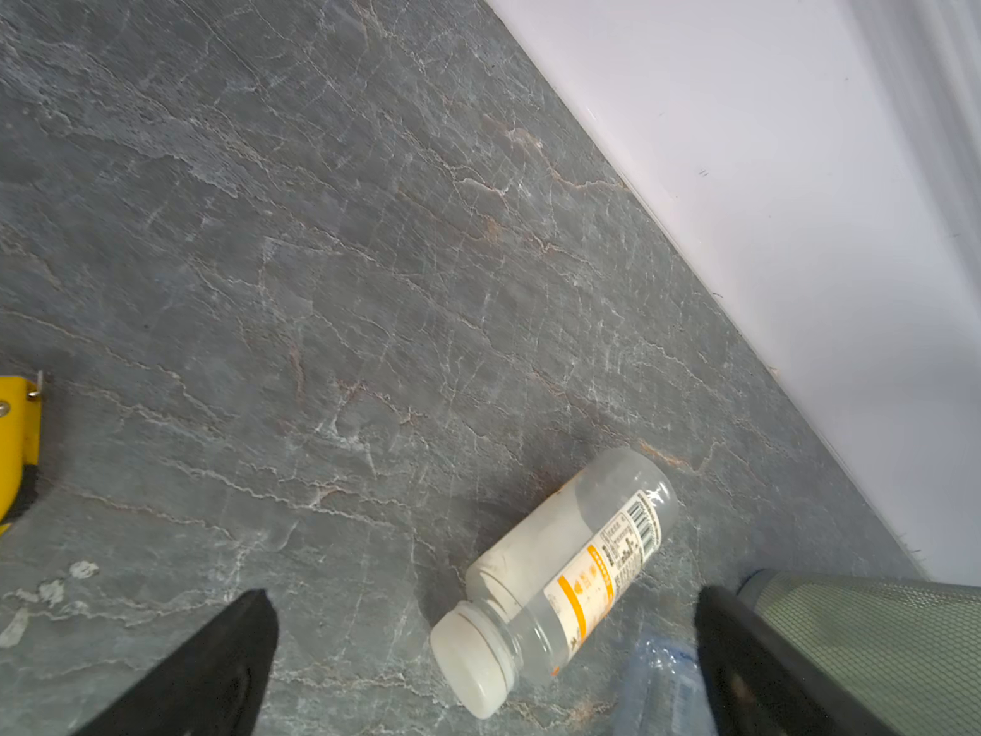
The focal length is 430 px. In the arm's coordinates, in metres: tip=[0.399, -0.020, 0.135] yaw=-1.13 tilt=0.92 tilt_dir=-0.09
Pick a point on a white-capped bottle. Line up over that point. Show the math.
White-capped bottle: pixel (546, 582)
Where the gripper would land: (320, 564)
Gap right in the image: about 0.085 m
Gap up in the image: about -0.007 m
Image right, in the arm's axes = (cos(yaw), sin(yaw)) = (cos(-1.13), sin(-1.13)) = (0.427, -0.904)
Image up, in the arm's axes = (-sin(yaw), cos(yaw)) = (0.904, 0.427)
Move = gap right * image right + gap up * image up = 0.085 * (0.427, -0.904) + (-0.007) * (0.904, 0.427) = (0.030, -0.080) m
New position = tip + move = (0.399, -0.020) + (0.030, -0.080) = (0.429, -0.100) m
Length of the move = sqrt(0.030^2 + (-0.080)^2) = 0.085 m
Already lined up (within 0.02 m)? 0.085 >= 0.02, so no
